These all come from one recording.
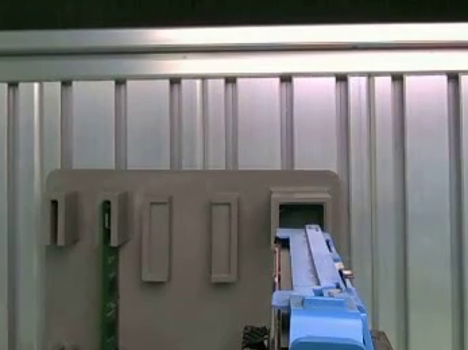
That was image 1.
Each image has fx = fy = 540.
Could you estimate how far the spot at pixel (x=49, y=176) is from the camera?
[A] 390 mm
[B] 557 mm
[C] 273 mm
[A] 390 mm

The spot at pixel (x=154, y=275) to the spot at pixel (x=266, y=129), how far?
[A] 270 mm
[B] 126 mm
[B] 126 mm

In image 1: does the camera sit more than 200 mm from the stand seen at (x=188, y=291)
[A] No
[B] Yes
[B] Yes

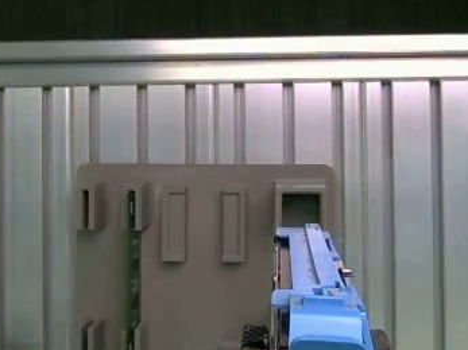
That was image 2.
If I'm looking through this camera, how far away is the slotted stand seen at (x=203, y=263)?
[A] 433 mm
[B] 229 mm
[A] 433 mm

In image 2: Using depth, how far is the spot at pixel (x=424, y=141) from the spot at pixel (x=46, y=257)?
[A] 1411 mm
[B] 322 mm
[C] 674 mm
[B] 322 mm

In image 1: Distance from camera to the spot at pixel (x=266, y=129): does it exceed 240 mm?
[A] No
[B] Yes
[B] Yes

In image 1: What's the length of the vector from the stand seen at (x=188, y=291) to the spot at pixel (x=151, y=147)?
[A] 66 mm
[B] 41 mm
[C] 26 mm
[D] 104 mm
[D] 104 mm

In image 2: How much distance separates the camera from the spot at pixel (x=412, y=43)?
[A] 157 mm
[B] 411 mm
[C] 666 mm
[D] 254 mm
[B] 411 mm

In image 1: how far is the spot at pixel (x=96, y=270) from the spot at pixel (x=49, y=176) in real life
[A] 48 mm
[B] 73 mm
[B] 73 mm

